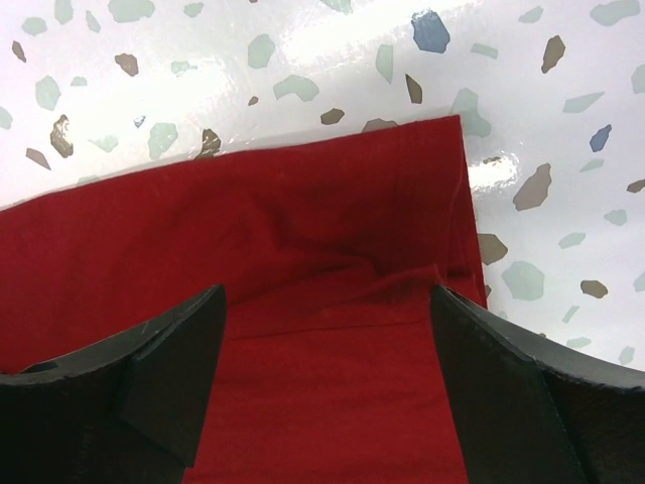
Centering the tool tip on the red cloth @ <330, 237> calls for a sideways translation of 0.001 m to the right.
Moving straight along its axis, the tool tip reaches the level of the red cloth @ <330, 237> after 0.042 m.
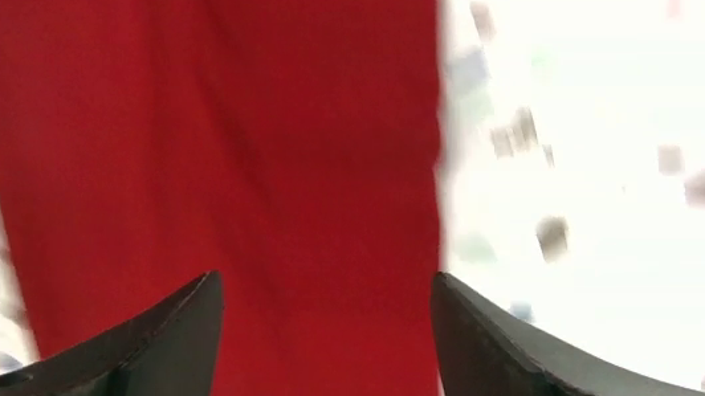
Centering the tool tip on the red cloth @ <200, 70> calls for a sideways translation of 0.054 m to the left.
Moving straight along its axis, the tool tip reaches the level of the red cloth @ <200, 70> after 0.109 m.
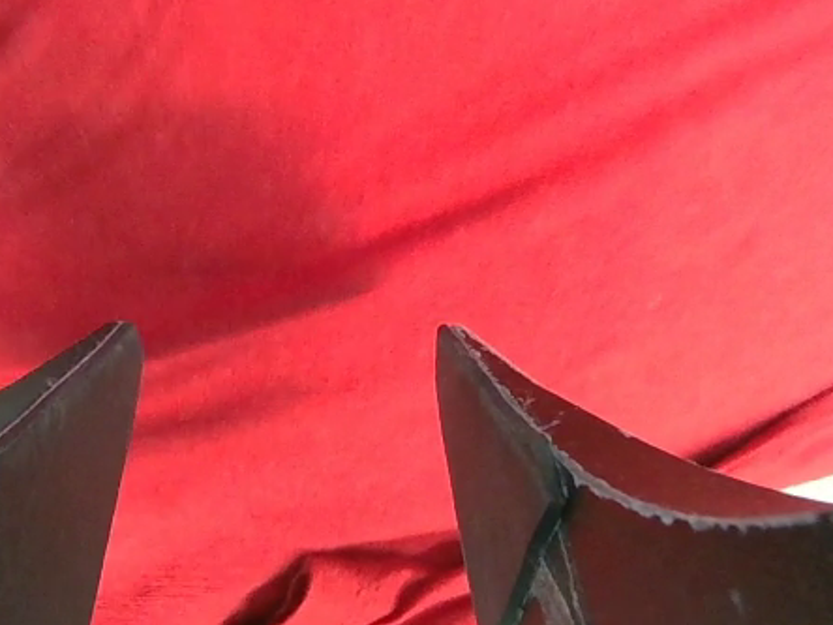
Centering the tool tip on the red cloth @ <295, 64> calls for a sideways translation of 0.002 m to the right.
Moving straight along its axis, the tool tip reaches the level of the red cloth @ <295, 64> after 0.046 m.
